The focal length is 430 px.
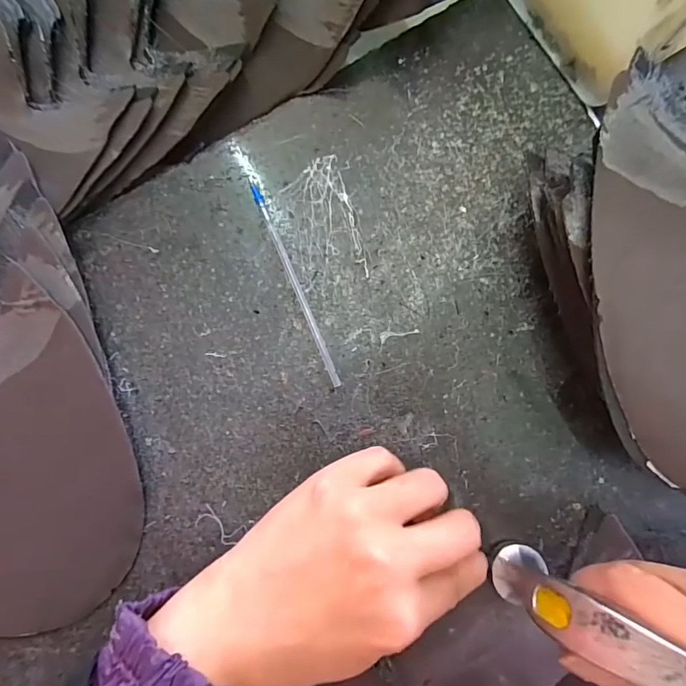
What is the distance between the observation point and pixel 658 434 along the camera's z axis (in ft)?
0.592

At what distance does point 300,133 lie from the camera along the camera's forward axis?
0.811 ft

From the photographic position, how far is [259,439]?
233mm

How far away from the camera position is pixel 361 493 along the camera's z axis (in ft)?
0.601

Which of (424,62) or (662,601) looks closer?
(662,601)

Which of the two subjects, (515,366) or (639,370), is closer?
(639,370)

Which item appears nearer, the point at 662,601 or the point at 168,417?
the point at 662,601

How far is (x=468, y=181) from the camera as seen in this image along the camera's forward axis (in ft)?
0.795

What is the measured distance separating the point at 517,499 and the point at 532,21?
269 mm

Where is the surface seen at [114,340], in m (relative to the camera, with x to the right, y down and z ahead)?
(-0.127, -0.001, 0.238)

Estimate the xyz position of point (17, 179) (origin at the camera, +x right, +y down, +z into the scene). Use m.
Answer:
(-0.170, -0.086, 0.225)

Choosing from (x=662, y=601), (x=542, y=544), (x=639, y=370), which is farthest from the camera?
(x=542, y=544)

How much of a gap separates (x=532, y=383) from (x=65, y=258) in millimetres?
259

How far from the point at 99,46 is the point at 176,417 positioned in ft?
0.703

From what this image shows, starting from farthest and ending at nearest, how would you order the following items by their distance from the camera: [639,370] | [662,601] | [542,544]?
[542,544], [639,370], [662,601]

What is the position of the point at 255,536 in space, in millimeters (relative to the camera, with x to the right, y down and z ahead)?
(-39, 85, 189)

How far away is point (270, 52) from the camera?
0.798ft

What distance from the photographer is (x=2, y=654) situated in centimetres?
22.6

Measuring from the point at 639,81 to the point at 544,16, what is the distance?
0.118m

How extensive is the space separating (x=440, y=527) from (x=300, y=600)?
0.062 meters

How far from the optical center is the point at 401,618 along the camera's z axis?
6.18 inches

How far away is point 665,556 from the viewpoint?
0.224m

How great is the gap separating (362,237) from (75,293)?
0.514 feet
